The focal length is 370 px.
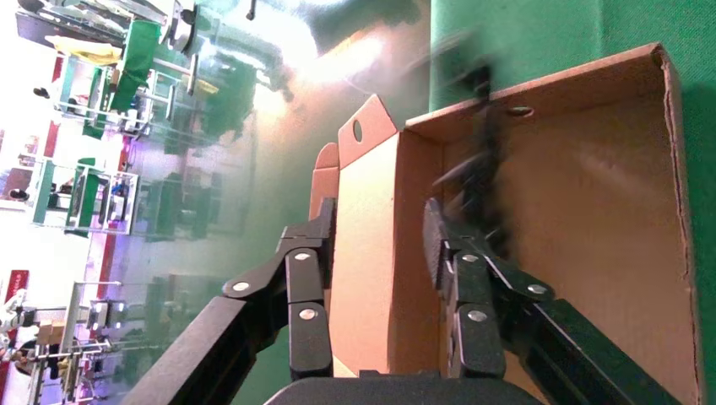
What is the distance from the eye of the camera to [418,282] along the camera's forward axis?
309mm

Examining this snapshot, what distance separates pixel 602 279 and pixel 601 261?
1.1 centimetres

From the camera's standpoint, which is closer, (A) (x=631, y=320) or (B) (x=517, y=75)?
(A) (x=631, y=320)

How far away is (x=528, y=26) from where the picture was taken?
29.7cm

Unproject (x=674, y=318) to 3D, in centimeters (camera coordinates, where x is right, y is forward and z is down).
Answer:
(17.5, 20.2, 6.2)

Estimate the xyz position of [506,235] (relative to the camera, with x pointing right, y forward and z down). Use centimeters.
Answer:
(11.3, 28.0, 2.2)

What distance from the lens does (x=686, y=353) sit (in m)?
0.196

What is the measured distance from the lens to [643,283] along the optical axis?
214 millimetres

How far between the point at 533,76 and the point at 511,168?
0.075m

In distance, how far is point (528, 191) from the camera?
27.3 cm

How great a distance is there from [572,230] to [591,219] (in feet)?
0.045

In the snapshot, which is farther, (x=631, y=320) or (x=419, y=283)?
(x=419, y=283)

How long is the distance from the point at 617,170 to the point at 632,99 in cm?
4.5

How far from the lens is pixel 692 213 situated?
0.667 ft

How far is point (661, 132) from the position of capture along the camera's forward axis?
217mm

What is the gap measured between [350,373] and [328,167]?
9.85 inches

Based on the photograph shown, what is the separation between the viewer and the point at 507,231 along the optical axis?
280mm

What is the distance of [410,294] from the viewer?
1.001ft

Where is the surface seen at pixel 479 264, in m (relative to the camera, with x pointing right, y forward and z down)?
(0.040, 0.123, 0.019)

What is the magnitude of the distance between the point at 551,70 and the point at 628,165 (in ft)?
0.311

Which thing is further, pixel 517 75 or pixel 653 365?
pixel 517 75
